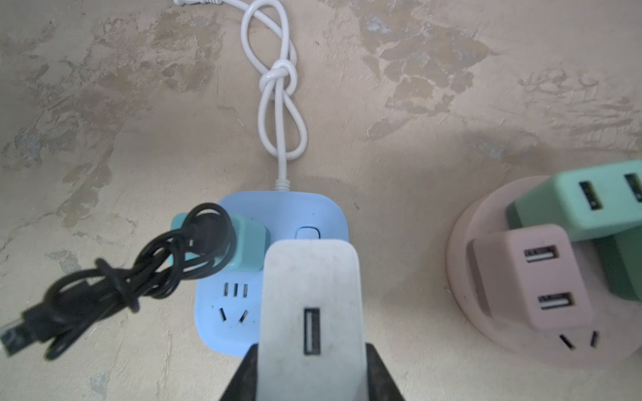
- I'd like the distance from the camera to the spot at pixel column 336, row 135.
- Maybe 223 millimetres.
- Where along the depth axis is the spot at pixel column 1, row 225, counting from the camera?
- The camera is 234 millimetres from the spot at pixel column 1, row 225.
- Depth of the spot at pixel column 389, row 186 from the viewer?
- The spot at pixel column 389, row 186 sits about 209 millimetres away.
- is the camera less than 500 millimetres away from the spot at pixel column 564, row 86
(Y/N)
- Y.
